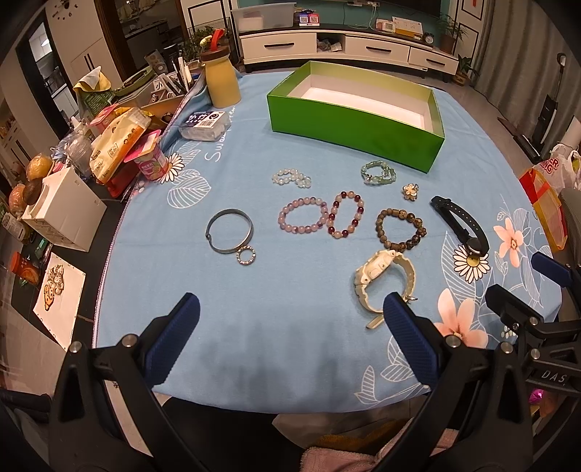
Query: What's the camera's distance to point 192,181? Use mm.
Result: 313 mm
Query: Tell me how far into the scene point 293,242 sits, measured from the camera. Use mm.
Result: 254 mm
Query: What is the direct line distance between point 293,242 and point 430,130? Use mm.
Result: 309 mm
